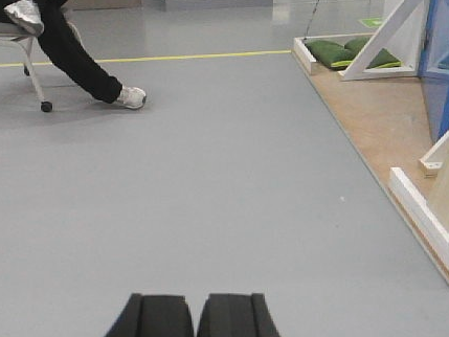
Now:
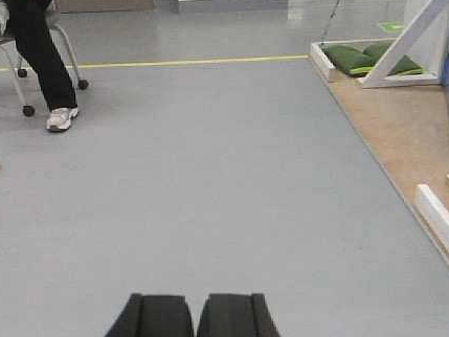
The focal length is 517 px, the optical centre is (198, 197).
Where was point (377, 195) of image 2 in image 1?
[354, 179]
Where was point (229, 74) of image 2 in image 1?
[215, 69]
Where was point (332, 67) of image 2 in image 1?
[314, 61]
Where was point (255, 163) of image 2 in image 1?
[239, 151]
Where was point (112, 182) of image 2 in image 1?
[102, 171]
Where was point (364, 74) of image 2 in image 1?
[345, 67]
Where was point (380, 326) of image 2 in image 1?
[353, 295]
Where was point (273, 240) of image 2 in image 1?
[256, 221]
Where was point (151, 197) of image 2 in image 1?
[139, 184]
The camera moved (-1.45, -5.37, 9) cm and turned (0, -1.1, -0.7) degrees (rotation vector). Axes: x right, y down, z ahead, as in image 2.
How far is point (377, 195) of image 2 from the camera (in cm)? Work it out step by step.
Match in image 1: (354, 179)
Lens distortion: small
Without the rotation = (354, 179) rotated by (0, 1.1, 0.7) degrees = (365, 181)
Disparity in y = 181 - 195 = -14 px
Pixels from centre = 181 - 197 = -16 px
Depth = (focal length * move down - pixels from centre * move ahead) / disparity = (517 * (-5.37) - (-16) * 9) / (-14) = (-2776.29 - (-144)) / (-14) = -2632.29 / (-14) = 188.0 cm
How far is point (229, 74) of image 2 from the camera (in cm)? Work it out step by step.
Match in image 1: (215, 69)
Lens distortion: small
Without the rotation = (215, 69) rotated by (0, 1.1, 0.7) degrees = (227, 69)
Disparity in y = 69 - 74 = -5 px, too small to triangulate
Depth by eye ≈ 314.2 cm
